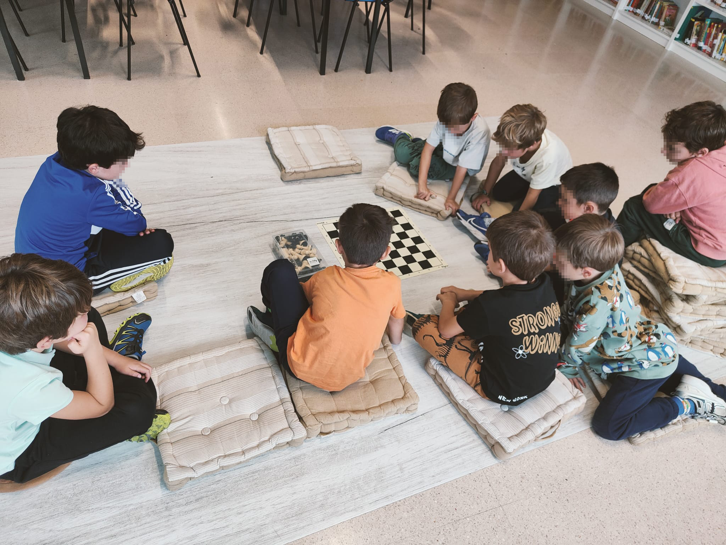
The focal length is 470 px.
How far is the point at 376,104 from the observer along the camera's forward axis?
342 cm

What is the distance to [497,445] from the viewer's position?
5.44ft

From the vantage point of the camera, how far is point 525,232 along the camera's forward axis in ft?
5.16

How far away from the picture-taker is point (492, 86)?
3.90 m

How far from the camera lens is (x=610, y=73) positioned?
433cm

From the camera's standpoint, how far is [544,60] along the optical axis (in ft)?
14.5

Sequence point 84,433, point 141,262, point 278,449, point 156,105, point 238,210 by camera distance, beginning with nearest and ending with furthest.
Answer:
1. point 84,433
2. point 278,449
3. point 141,262
4. point 238,210
5. point 156,105

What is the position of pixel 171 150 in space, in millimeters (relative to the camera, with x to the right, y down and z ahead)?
(-1081, -685, 2662)

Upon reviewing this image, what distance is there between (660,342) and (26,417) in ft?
6.62

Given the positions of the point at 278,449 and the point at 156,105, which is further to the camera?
the point at 156,105

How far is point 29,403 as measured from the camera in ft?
3.62

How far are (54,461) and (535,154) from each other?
2.30 metres

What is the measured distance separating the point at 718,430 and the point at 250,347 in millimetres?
1876

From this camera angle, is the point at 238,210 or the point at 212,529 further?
the point at 238,210

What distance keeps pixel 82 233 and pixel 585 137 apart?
330cm

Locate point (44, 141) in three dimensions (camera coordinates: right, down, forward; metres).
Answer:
(-1.73, -0.71, 2.56)

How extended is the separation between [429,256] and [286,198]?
2.68 ft

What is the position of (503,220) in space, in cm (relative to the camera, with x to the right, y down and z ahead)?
(49, -18, 164)

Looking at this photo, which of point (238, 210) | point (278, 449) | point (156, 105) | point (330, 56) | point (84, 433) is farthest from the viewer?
point (330, 56)

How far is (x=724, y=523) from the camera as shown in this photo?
1.62 metres

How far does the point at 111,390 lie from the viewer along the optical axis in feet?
4.40

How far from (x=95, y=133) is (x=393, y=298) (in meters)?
1.15

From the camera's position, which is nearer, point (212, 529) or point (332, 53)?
point (212, 529)
